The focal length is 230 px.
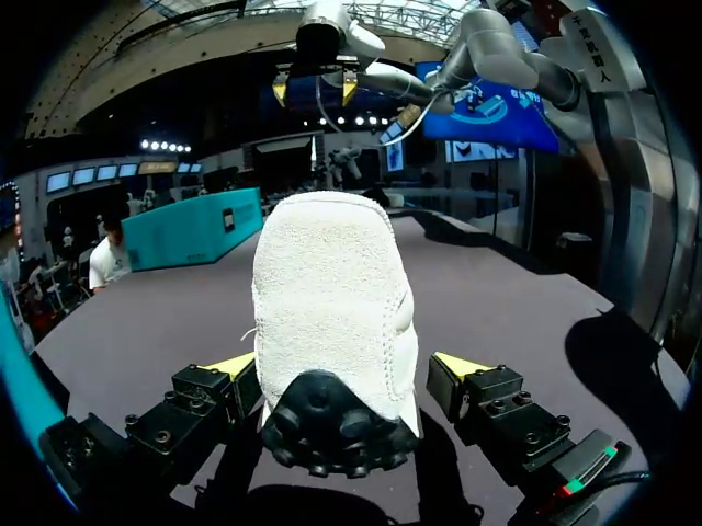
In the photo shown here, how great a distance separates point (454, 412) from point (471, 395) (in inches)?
0.55

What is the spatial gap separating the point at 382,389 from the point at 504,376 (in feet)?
0.152

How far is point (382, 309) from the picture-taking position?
0.218 feet

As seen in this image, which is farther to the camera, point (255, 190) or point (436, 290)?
point (255, 190)

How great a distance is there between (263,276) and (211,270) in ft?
1.282

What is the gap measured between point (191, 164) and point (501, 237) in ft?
18.296

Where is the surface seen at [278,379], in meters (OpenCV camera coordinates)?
(-0.022, 0.035, 0.064)

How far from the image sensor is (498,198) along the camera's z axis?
71.23 inches

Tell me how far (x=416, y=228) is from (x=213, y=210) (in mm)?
488

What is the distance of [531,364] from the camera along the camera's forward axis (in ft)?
0.430

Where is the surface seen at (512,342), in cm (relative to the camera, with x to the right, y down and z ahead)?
(14.4, 6.5, 16.0)

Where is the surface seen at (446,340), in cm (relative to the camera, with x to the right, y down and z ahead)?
(8.4, 6.2, 18.0)

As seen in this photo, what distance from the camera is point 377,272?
0.068 metres

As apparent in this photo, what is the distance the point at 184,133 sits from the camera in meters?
3.518

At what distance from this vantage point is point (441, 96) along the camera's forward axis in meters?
0.571

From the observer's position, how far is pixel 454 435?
97mm

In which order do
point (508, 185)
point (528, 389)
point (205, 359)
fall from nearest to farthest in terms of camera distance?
point (528, 389), point (205, 359), point (508, 185)

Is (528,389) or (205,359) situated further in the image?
(205,359)

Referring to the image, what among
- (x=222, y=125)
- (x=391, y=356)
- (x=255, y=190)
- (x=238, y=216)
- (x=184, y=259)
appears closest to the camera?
(x=391, y=356)

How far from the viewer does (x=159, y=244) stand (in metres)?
0.396

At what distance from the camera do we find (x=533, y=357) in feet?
0.448

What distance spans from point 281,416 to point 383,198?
5.327 feet

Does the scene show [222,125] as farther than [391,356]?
Yes
